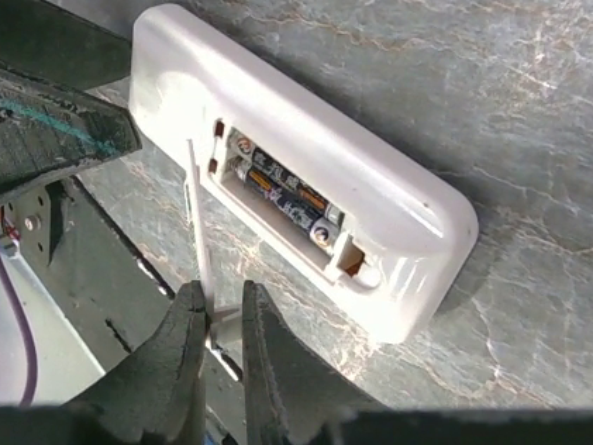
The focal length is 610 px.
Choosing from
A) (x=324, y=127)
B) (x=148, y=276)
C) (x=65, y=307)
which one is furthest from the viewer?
(x=65, y=307)

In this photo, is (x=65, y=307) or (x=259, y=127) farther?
(x=65, y=307)

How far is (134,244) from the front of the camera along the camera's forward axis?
29.5 centimetres

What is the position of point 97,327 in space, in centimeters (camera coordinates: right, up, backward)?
(-11.9, -6.3, -35.3)

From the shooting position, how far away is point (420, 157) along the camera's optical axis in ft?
0.531

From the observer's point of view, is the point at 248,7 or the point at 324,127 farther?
the point at 248,7

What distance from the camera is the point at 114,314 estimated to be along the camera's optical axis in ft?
1.087

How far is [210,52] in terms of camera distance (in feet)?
0.585

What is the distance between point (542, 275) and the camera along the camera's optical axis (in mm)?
150

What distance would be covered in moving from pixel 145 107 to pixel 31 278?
0.263 m

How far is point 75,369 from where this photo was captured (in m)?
0.416

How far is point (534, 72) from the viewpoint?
13.5 centimetres

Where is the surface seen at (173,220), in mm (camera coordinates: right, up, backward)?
(-53, 1, -259)

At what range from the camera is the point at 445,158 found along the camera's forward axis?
15.7cm

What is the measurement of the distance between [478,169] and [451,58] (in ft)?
0.089

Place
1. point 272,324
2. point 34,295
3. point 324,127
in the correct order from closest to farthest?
point 272,324 < point 324,127 < point 34,295

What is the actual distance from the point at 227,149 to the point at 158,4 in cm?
7.2

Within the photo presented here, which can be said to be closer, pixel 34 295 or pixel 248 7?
pixel 248 7

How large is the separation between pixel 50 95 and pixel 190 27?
5.1 cm

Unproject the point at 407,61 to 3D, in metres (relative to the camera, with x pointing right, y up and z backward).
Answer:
(0.027, 0.040, -0.154)

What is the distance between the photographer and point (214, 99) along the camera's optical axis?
179mm

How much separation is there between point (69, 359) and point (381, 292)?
32.9 centimetres

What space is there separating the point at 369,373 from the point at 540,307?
6.9 cm
